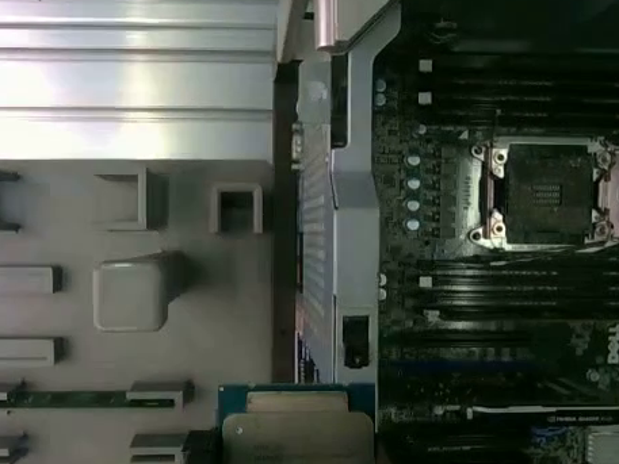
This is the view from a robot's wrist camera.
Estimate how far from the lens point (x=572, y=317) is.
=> 0.370 meters
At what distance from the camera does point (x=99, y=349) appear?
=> 0.345 meters
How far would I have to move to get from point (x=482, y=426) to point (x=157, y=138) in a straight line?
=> 0.289 meters
